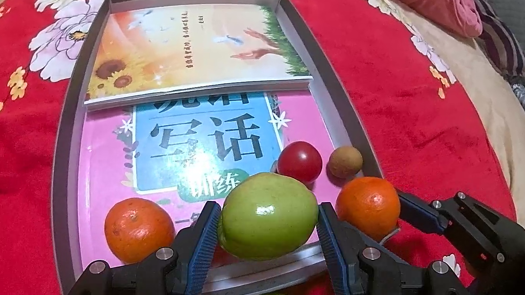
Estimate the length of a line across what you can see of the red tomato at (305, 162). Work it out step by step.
Real span ≈ 3.1 cm
Edge pixels: (281, 153), (321, 168)
Span in the image = √((321 - 281)² + (168 - 153)²) = 43 px
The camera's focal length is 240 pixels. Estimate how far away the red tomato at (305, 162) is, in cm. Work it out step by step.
Distance = focal length · real span / span in the image = 240 · 3.1 / 43 = 17.3 cm
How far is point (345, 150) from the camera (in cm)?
17.7
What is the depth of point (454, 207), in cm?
12.3
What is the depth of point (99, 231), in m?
0.121
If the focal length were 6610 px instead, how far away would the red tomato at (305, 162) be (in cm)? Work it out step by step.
Distance = focal length · real span / span in the image = 6610 · 3.1 / 43 = 476.5 cm
